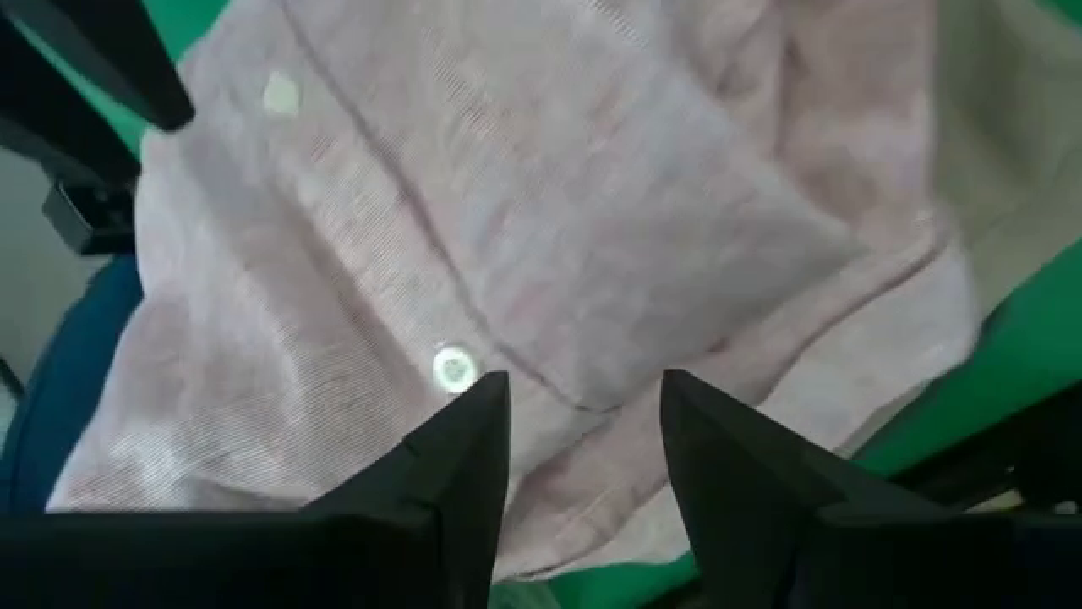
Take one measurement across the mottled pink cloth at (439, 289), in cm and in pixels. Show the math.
Real size ≈ 26.5 cm
Edge pixels: (146, 289), (969, 289)
Size in pixels = 969 - 146 = 823 px
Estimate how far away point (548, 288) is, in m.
0.148
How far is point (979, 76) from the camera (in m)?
0.196
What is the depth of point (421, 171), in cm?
16.0
